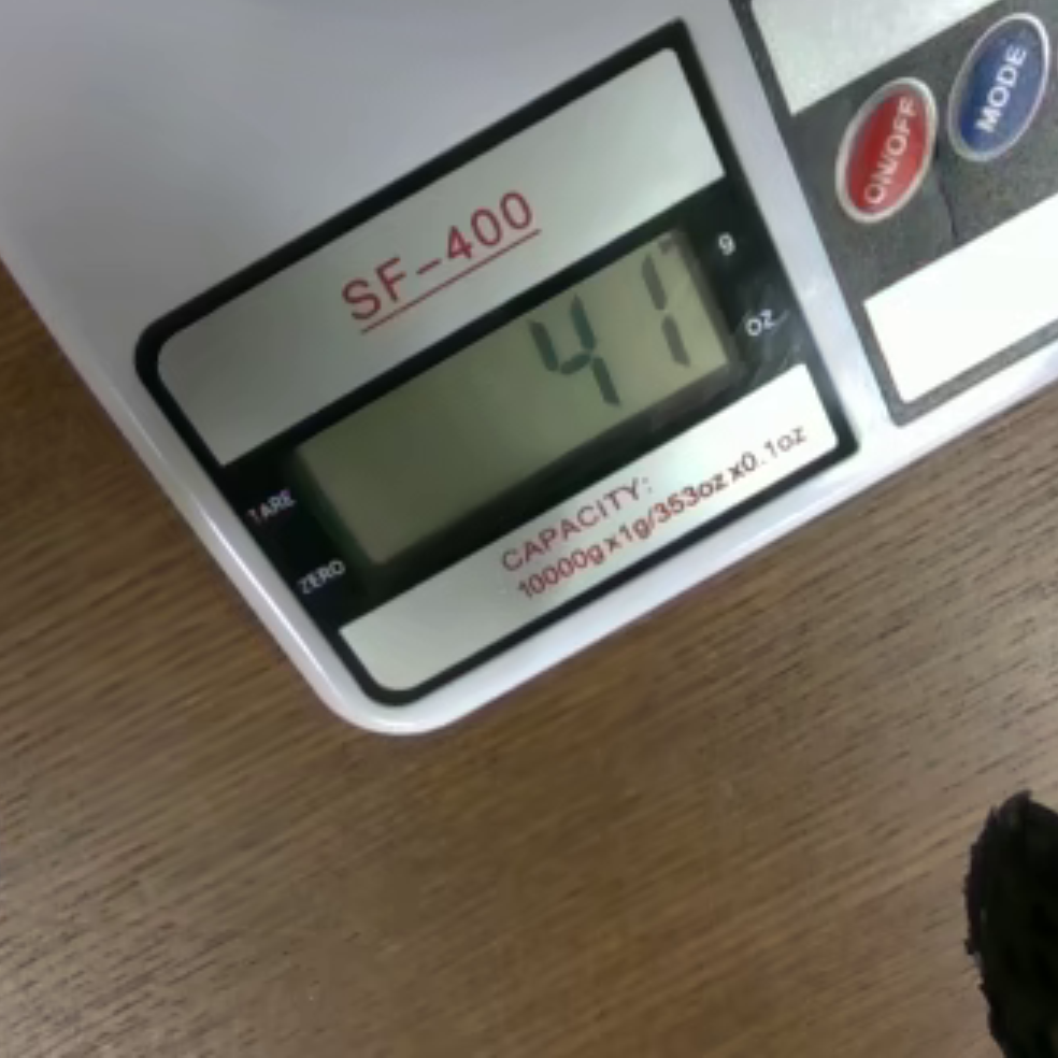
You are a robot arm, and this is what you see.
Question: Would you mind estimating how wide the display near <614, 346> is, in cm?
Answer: 1.7 centimetres

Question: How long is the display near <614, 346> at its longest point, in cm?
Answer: 5.0 centimetres

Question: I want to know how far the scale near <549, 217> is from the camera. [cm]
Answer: 11.4 centimetres

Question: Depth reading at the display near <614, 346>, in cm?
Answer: 12.0 centimetres

